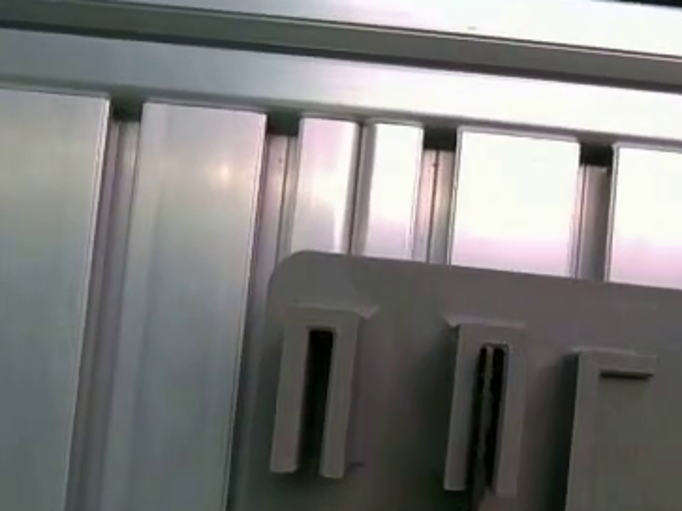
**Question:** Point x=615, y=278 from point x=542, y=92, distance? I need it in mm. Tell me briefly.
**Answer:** About 50 mm.

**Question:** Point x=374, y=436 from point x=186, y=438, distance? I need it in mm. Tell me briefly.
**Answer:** About 46 mm.

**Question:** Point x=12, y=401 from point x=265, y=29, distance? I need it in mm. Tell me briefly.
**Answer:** About 111 mm.

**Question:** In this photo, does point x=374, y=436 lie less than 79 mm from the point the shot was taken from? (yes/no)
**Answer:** no

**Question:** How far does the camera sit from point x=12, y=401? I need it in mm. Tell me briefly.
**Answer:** It's 186 mm away.

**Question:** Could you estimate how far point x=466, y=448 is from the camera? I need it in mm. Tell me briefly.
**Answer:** Roughly 151 mm from the viewpoint.

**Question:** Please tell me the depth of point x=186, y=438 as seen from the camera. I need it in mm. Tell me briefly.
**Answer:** It's about 181 mm away.

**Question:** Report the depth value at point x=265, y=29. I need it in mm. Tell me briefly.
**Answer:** I'd say 194 mm.

